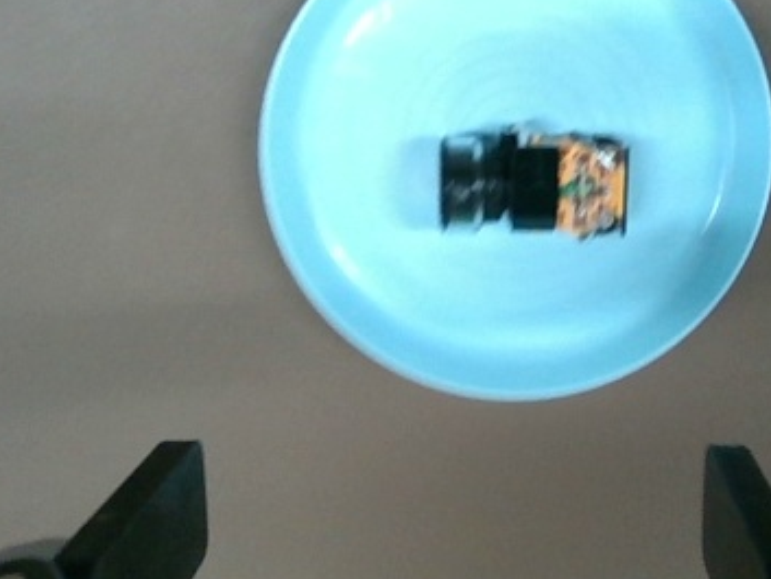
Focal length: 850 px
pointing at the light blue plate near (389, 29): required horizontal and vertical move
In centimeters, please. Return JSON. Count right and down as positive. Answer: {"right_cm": -3.3, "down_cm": -10.1}
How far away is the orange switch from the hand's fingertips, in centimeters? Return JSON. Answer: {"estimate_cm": 14.5}
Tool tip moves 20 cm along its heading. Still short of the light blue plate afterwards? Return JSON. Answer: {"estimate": false}
